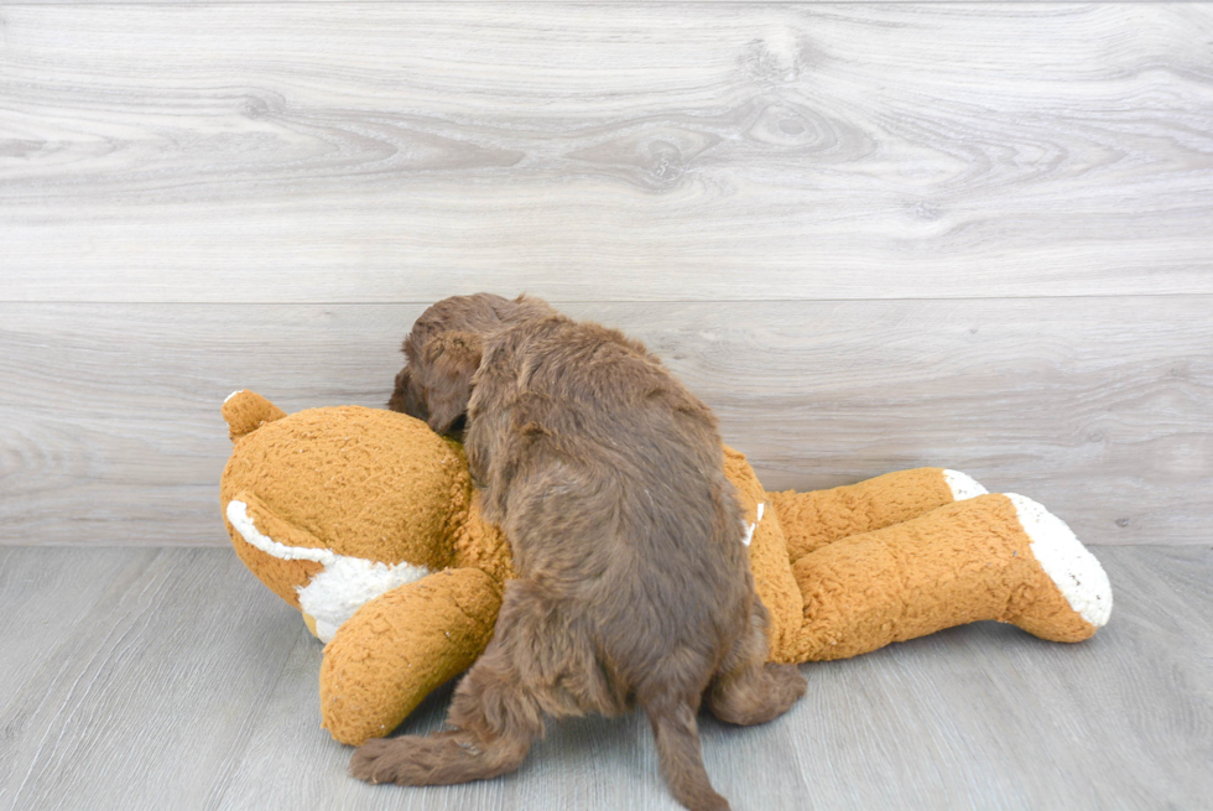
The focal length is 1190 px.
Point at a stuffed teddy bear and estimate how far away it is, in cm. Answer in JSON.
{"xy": [449, 565], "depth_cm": 110.5}
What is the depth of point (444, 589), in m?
1.043
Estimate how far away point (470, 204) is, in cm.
126.2
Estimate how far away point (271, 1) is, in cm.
121.7
